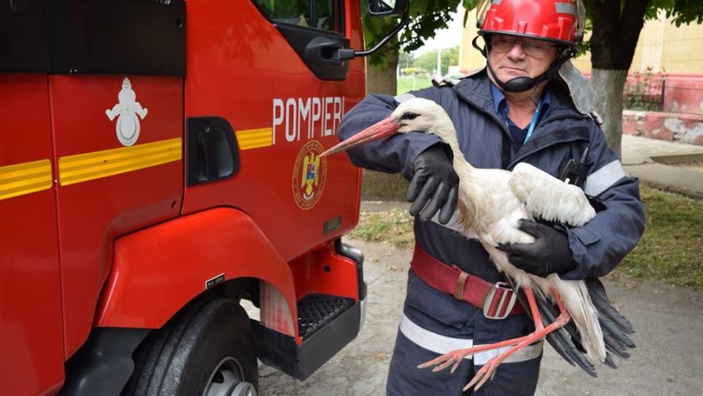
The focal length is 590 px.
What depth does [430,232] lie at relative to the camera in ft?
7.56

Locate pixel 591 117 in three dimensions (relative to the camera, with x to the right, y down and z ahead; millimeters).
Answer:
(922, -308, 2279)

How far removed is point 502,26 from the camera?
7.35 ft

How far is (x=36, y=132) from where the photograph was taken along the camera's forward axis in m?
1.42

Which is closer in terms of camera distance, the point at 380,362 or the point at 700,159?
the point at 380,362

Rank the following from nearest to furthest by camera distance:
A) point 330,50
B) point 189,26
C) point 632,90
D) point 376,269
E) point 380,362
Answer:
1. point 189,26
2. point 330,50
3. point 380,362
4. point 376,269
5. point 632,90

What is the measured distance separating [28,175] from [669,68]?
17941 mm

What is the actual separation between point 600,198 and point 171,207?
1531mm

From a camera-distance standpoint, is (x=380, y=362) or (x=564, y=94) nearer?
(x=564, y=94)

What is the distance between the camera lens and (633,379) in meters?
3.95

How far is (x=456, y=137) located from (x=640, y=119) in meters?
15.6

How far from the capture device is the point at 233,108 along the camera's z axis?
221 cm

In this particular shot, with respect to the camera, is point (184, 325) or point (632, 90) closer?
point (184, 325)

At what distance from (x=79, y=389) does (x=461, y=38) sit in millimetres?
23816

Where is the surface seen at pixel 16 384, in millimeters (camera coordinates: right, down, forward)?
(-813, 454, 1443)

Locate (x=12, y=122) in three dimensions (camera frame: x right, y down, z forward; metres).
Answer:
(-0.78, -0.17, 1.36)

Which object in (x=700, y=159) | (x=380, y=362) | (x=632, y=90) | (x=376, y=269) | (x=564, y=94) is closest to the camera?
(x=564, y=94)

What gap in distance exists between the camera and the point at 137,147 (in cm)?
176

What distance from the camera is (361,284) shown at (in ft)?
11.0

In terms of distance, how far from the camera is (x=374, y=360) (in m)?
4.09

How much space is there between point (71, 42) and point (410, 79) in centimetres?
2429

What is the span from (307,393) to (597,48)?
5.55 m

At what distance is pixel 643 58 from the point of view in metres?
17.2
